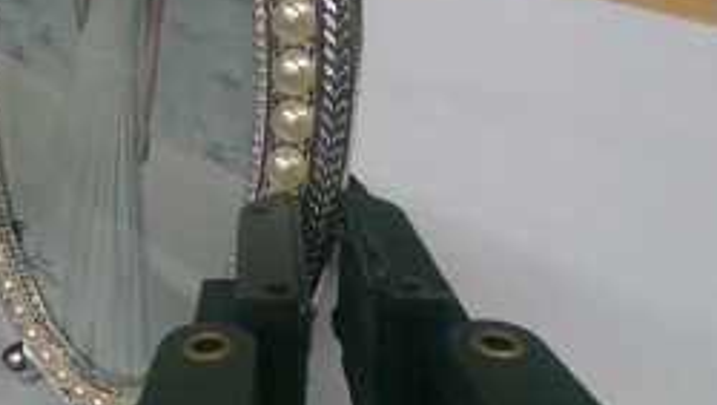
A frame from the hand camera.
<question>I need to know: is the point at <635, 33> over 22 in from the camera?</question>
<answer>no</answer>
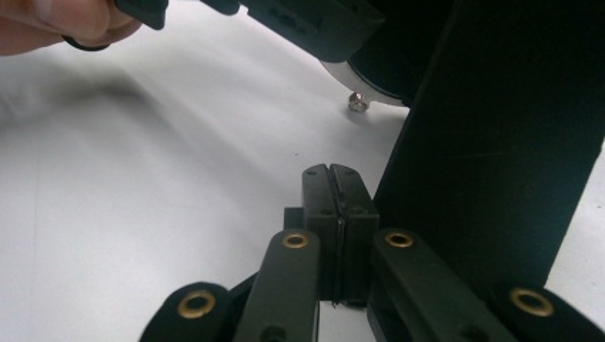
<question>I need to know: is the point at <79, 328> over 2.2 in from the camera?</question>
<answer>yes</answer>
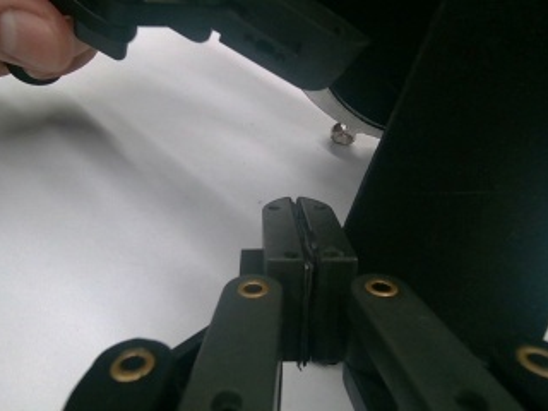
<question>I need to know: is the point at <468, 184> over 7 in from the camera?</question>
<answer>no</answer>
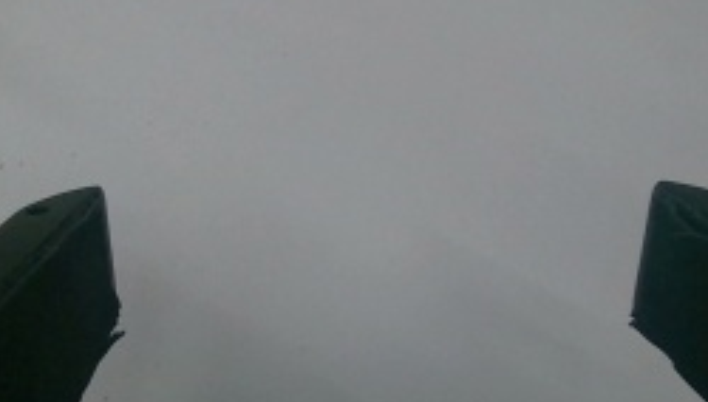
<question>I need to know: is the point at <431, 106> over 9.9 in from the camera?</question>
<answer>no</answer>
